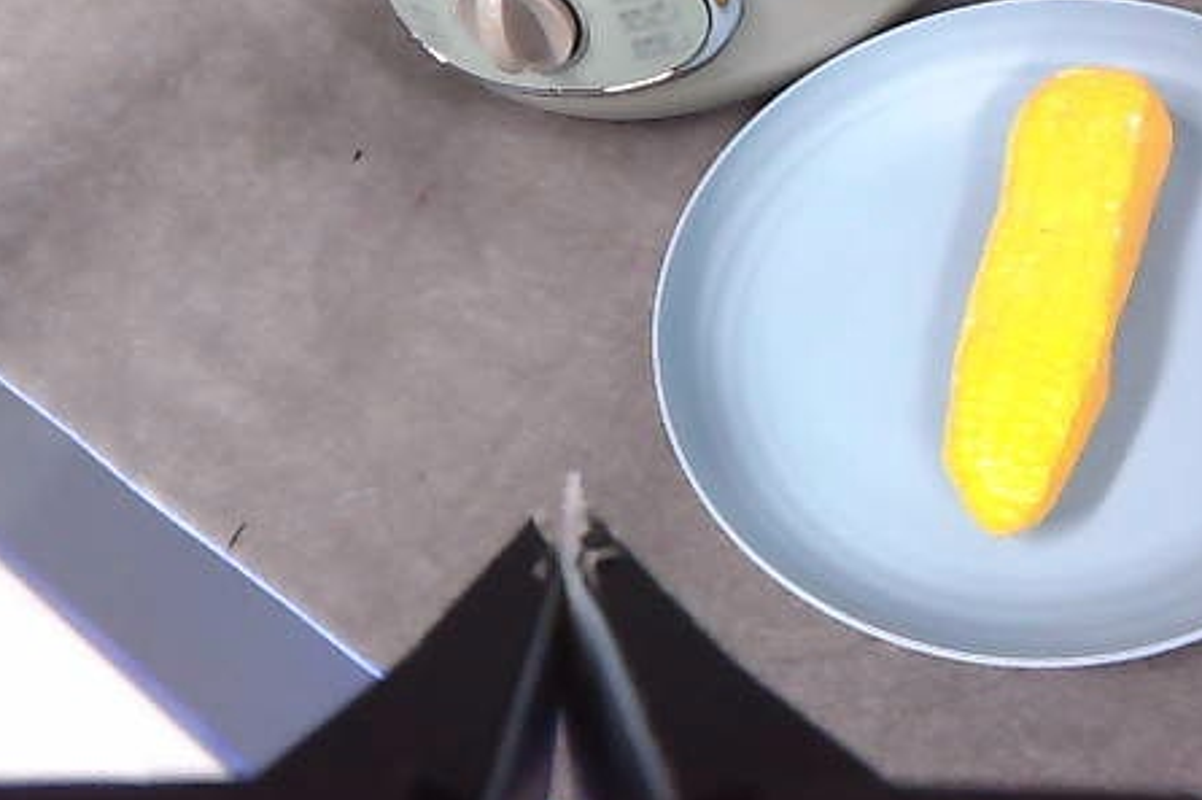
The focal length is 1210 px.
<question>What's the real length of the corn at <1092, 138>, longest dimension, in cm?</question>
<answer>Approximately 13.0 cm.</answer>
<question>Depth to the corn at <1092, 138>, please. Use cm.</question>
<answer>Approximately 32.3 cm.</answer>
